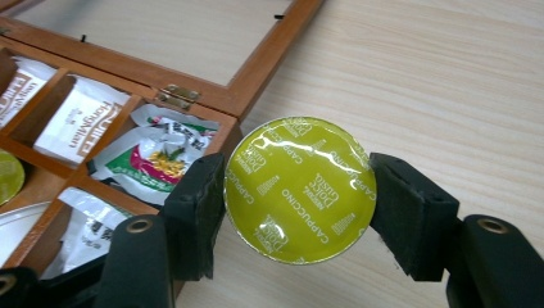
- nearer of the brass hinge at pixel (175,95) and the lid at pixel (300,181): The lid
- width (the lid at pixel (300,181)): 47 millimeters
